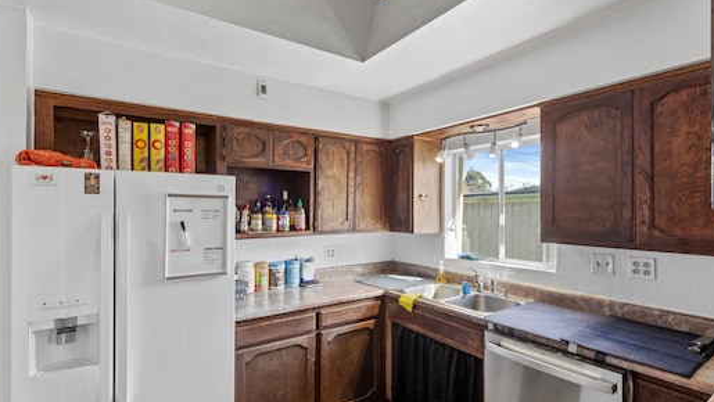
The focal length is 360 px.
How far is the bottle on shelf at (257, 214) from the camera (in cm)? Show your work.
Edge pixels: (257, 200), (257, 232)
True size ≈ 22.7 cm
Size in pixels = 232 - 200 = 32 px
Depth = focal length * true size / size in pixels = 360 * 22.7 / 32 = 255.4 cm
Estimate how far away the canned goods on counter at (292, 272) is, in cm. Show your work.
Edge pixels: (293, 258), (293, 287)
True size ≈ 22.0 cm
Size in pixels = 287 - 258 = 29 px
Depth = focal length * true size / size in pixels = 360 * 22.0 / 29 = 273.1 cm
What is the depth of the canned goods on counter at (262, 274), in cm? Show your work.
Edge pixels: (261, 261), (261, 291)
True size ≈ 21.9 cm
Size in pixels = 291 - 261 = 30 px
Depth = focal length * true size / size in pixels = 360 * 21.9 / 30 = 262.8 cm
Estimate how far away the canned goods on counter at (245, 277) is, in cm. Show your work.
Edge pixels: (247, 260), (247, 293)
True size ≈ 22.3 cm
Size in pixels = 293 - 260 = 33 px
Depth = focal length * true size / size in pixels = 360 * 22.3 / 33 = 243.3 cm
